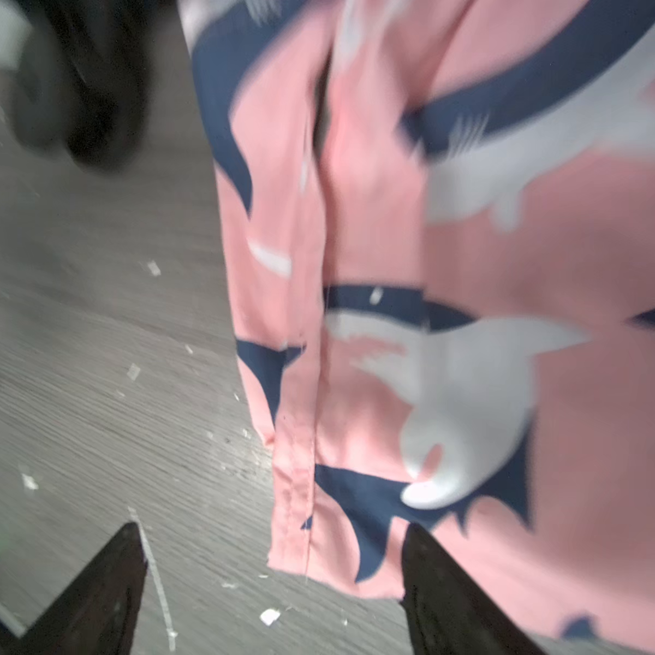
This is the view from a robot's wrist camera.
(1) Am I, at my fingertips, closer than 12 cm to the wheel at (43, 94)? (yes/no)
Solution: no
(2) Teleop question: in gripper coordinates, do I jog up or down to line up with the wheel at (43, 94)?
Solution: up
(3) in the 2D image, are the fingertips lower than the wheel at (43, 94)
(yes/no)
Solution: yes
